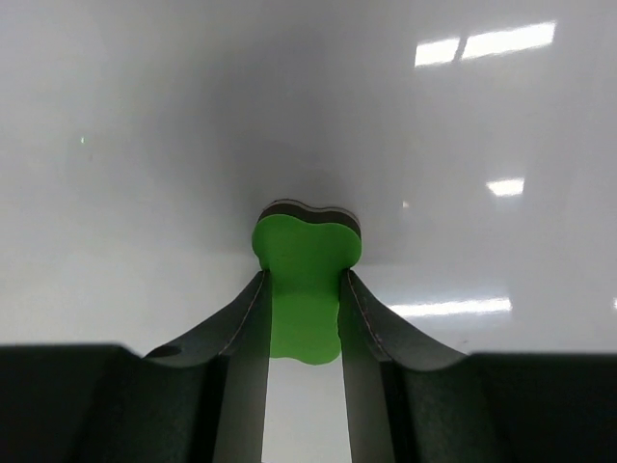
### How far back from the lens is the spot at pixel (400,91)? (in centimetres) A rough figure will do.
13 centimetres

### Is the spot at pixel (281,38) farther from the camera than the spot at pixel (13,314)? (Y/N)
N

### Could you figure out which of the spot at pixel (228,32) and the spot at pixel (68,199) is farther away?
the spot at pixel (68,199)

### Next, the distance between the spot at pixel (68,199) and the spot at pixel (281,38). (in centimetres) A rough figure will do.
12 centimetres

